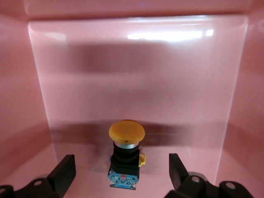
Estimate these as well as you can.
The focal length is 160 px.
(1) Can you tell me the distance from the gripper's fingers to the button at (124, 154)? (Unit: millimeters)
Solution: I estimate 12 millimeters.
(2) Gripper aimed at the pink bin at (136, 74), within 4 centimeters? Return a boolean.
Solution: False
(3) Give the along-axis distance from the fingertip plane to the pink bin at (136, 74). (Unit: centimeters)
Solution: Roughly 1.6 centimeters ahead of the tips.
